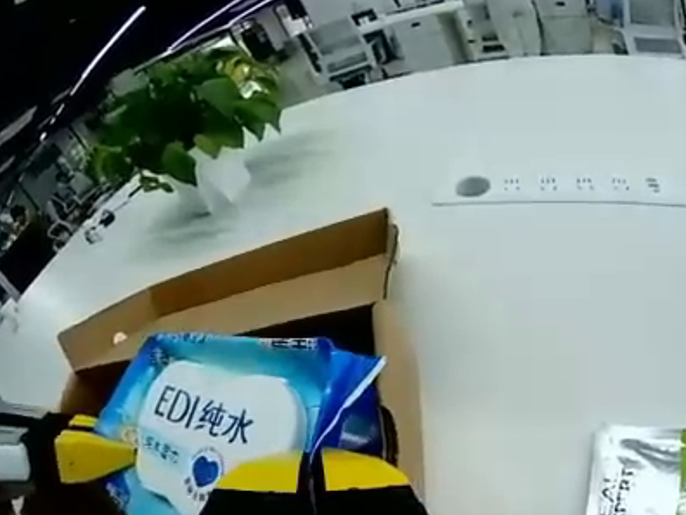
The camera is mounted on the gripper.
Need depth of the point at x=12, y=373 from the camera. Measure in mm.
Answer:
569 millimeters
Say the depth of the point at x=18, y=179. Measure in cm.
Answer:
410.2 centimeters
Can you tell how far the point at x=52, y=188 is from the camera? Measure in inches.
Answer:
176.4 inches
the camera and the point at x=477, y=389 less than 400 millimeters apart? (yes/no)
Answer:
yes
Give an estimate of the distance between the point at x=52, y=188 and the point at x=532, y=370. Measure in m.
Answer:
6.537 meters
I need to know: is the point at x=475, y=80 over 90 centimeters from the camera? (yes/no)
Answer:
no
